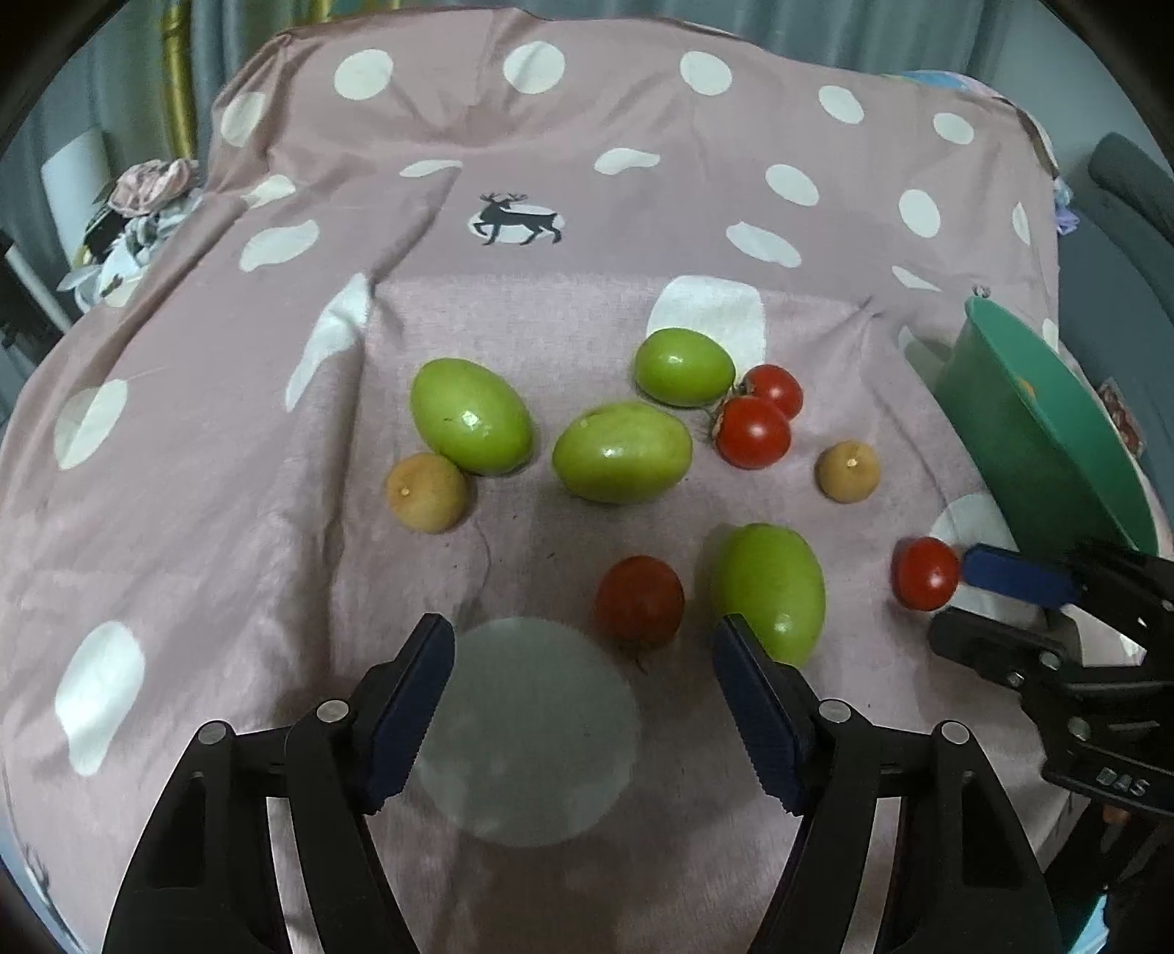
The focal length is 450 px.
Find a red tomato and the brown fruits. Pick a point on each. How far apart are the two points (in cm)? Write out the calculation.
Red tomato: pixel (637, 599), depth ≈ 12.1 cm
Brown fruits: pixel (427, 492), depth ≈ 13.5 cm
Offset across the image ≈ 7.0 cm
Depth offset = 13.5 - 12.1 = 1.4 cm
Total distance = √(offset across the image² + depth offset²) = √(7.0² + 1.4²) = 7.1 cm
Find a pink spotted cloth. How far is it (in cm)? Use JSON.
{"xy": [220, 478], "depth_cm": 14.6}
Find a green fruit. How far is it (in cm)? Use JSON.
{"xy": [770, 588], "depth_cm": 11.7}
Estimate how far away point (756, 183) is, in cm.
37.8
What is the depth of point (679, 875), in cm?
9.6
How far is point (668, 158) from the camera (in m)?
0.366
